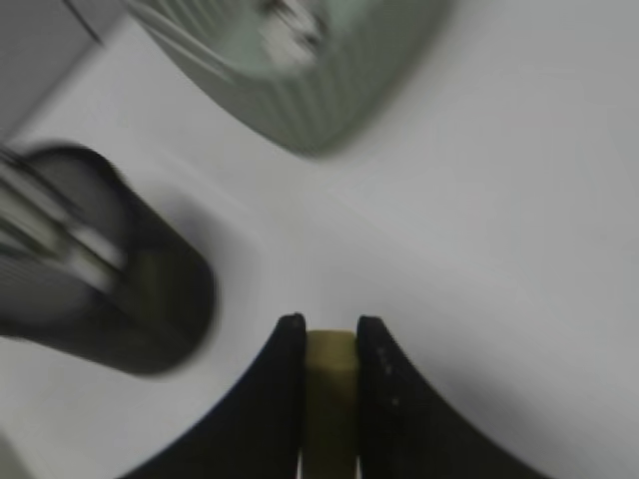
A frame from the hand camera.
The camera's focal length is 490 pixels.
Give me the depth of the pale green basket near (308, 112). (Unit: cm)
25.6
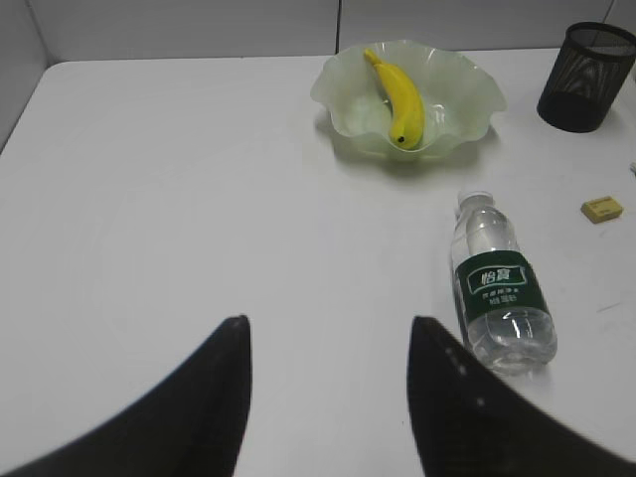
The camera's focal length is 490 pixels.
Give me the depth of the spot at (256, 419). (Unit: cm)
34.7
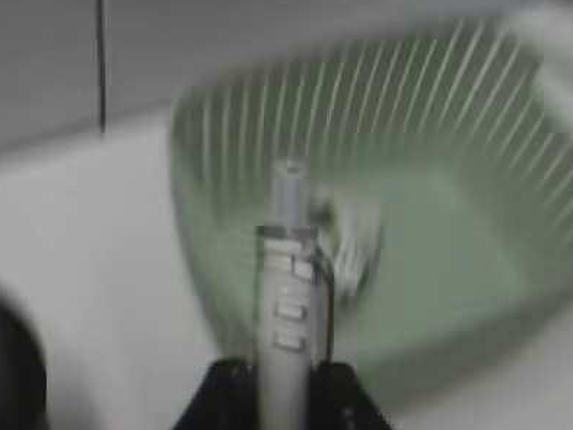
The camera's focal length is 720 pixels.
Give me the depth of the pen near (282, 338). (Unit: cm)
11.7
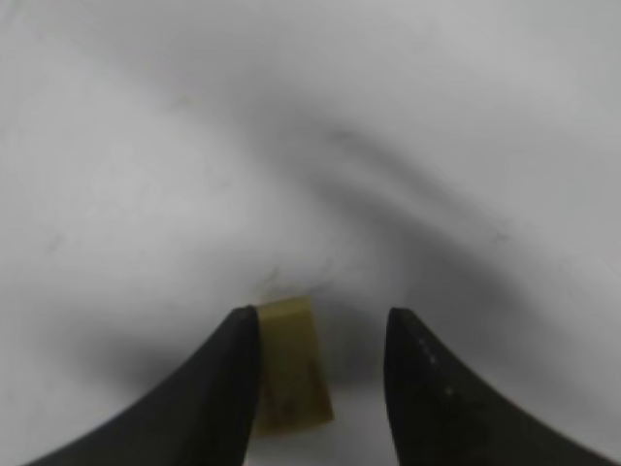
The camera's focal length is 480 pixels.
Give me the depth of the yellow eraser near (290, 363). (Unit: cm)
12.4
